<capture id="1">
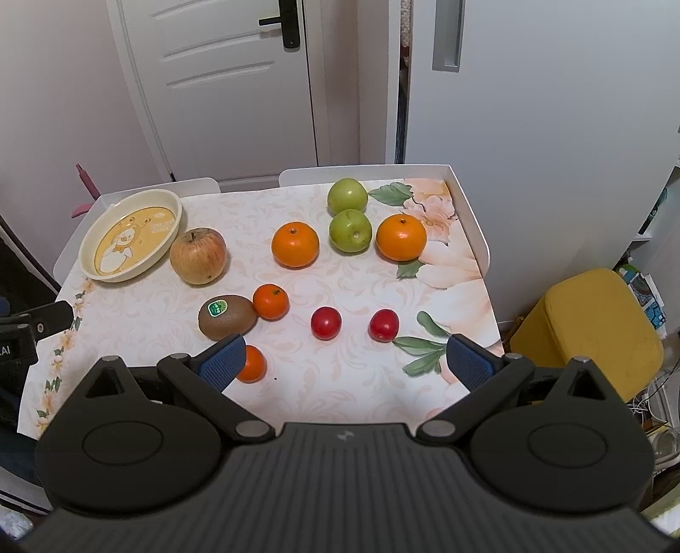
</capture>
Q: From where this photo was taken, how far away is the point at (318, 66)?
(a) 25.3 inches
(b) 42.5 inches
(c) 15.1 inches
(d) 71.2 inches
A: (b)
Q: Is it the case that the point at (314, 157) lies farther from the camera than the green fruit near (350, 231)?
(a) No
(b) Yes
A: (b)
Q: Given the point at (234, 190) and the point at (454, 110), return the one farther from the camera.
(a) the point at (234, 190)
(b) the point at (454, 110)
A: (a)
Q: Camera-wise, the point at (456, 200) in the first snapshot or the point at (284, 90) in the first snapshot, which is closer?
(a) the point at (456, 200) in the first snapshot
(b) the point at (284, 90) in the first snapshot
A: (a)
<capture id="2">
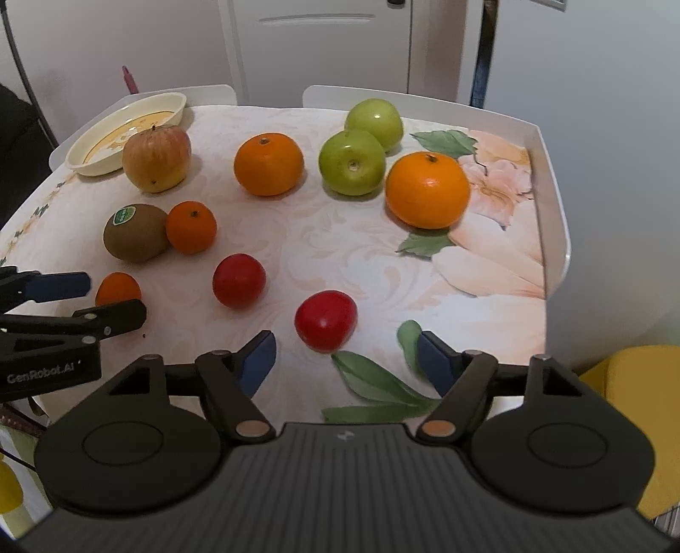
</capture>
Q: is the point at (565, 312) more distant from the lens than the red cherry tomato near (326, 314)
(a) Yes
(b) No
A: (a)
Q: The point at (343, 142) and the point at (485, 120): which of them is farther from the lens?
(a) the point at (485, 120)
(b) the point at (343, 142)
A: (a)
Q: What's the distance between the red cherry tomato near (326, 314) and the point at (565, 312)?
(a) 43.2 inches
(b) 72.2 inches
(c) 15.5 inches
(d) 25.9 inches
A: (d)
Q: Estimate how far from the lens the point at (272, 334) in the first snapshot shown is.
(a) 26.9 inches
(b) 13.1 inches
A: (b)
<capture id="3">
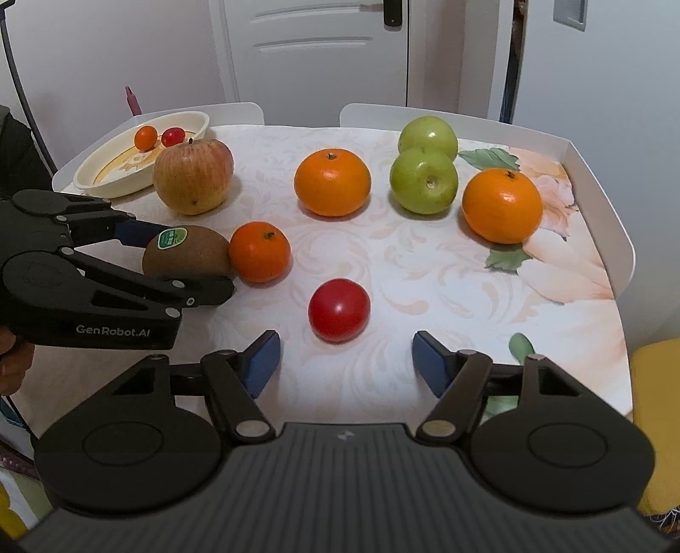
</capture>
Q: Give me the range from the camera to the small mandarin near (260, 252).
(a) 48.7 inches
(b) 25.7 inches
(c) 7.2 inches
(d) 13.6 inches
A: (c)
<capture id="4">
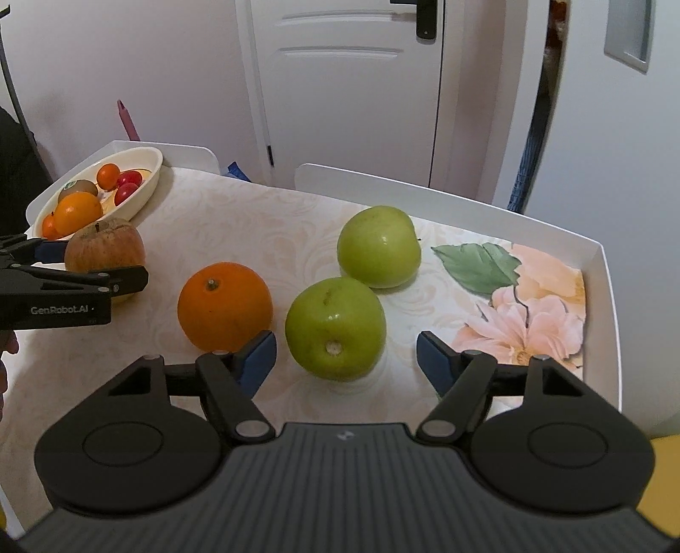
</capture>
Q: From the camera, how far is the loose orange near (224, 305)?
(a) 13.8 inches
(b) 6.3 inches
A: (b)
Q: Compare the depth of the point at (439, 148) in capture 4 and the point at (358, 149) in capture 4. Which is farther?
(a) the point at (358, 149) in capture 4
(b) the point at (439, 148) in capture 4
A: (a)
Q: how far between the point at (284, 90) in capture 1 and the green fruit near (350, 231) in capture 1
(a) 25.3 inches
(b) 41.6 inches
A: (b)
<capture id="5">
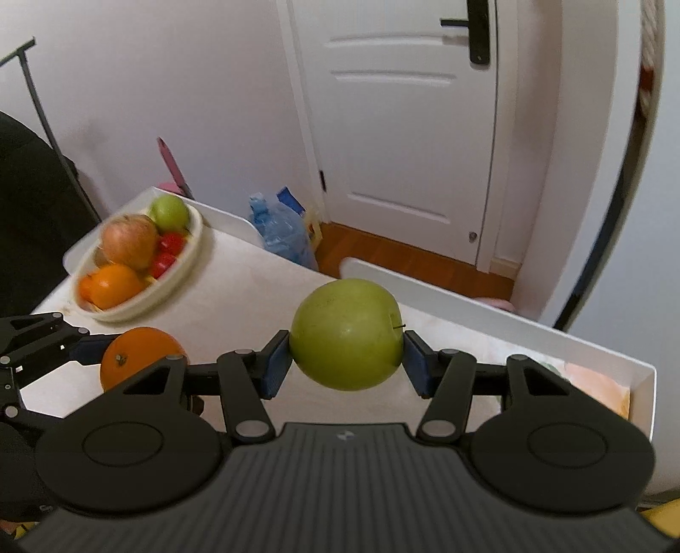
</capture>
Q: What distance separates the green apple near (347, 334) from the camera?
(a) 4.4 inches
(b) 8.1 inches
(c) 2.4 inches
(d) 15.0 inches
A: (a)
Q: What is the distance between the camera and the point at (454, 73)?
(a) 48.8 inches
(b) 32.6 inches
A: (b)
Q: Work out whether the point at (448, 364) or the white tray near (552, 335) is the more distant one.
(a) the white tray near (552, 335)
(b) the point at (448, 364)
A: (a)
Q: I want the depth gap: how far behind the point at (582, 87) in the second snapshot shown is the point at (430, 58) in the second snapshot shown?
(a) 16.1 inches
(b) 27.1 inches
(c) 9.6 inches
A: (b)
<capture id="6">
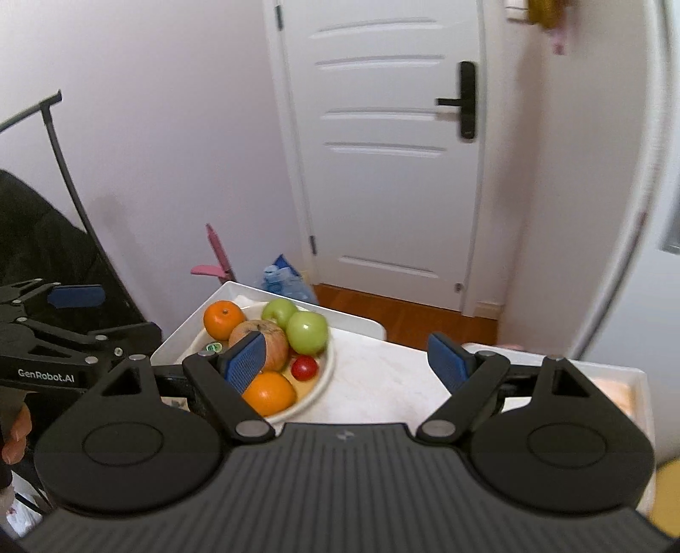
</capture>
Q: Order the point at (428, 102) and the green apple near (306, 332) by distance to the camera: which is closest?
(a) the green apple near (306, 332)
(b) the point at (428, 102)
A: (a)
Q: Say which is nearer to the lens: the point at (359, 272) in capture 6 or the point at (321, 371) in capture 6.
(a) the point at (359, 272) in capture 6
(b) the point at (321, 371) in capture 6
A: (b)
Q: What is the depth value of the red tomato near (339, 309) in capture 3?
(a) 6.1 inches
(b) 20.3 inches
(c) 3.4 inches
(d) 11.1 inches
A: (a)
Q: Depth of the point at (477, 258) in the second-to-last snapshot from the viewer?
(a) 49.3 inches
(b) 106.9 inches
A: (a)
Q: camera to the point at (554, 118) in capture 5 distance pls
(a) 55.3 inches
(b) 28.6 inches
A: (b)
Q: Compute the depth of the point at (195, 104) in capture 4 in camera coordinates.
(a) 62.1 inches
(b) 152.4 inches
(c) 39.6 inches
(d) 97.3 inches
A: (c)
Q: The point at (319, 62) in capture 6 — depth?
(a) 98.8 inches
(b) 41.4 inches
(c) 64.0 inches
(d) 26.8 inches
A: (b)
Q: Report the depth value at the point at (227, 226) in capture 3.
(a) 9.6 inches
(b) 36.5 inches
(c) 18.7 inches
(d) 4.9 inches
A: (a)
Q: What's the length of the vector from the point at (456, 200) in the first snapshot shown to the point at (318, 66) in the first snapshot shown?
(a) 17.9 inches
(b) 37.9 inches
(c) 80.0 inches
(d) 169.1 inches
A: (b)
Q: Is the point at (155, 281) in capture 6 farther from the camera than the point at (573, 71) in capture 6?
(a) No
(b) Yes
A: (b)
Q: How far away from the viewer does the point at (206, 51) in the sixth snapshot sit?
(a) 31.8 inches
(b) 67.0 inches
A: (a)
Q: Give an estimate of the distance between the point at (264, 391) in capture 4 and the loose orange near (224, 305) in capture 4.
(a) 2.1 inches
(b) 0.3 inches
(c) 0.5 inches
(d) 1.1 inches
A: (a)
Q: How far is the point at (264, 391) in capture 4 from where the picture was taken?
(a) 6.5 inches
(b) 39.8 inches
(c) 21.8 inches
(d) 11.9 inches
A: (a)
